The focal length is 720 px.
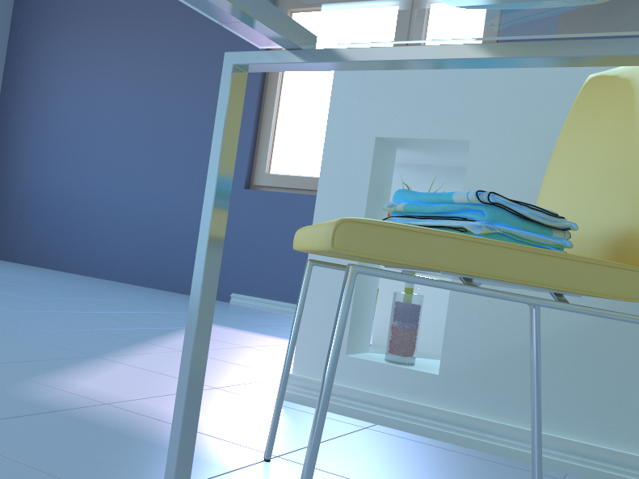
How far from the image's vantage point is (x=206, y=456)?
43.8 inches

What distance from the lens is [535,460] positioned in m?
1.19

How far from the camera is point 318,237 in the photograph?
885 millimetres

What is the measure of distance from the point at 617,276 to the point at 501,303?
2.02 feet

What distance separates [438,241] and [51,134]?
506cm

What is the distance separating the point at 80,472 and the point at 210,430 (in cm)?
35

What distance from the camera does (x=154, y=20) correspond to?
4.92 m

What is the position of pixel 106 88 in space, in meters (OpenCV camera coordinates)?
(-1.53, -1.08, 5.09)

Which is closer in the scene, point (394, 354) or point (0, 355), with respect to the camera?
point (394, 354)

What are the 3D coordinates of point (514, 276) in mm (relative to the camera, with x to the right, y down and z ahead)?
(220, 42, 817)

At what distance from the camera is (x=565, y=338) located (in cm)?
138

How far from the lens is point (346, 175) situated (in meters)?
1.64

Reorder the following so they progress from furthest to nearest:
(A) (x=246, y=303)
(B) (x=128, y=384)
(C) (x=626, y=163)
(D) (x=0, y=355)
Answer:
(A) (x=246, y=303) → (D) (x=0, y=355) → (B) (x=128, y=384) → (C) (x=626, y=163)

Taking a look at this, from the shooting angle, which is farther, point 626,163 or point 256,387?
point 256,387

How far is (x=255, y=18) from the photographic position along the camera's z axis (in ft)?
2.30

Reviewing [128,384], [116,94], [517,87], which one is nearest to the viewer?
[517,87]

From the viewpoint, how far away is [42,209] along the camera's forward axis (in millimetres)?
5287

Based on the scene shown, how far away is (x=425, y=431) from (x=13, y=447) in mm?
812

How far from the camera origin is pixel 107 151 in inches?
198

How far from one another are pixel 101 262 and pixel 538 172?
13.2ft

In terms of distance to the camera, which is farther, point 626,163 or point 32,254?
point 32,254

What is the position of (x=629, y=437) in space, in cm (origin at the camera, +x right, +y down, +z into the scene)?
(56, 36, 132)

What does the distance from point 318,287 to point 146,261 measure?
3.33 metres
